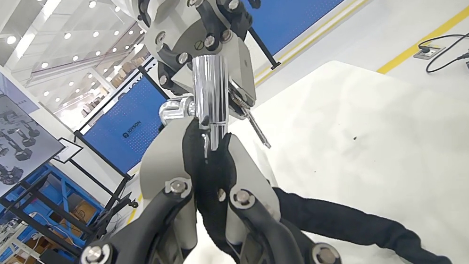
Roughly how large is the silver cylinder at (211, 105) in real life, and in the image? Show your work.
Physical size ~ 4.8 cm
Opposite edges: (209, 55), (214, 150)
Apparent size = sqrt((214 - 209)**2 + (150 - 55)**2) = 95 px
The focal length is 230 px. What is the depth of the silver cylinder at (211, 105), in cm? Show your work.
Distance from the camera = focal length * physical size / apparent size = 230 * 4.8 / 95 = 11.6 cm
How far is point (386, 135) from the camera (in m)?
0.311
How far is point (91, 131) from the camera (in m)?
3.586
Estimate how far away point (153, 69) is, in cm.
320.3
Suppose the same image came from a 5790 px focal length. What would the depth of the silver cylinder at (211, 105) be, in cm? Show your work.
Distance from the camera = focal length * physical size / apparent size = 5790 * 4.8 / 95 = 292.5 cm
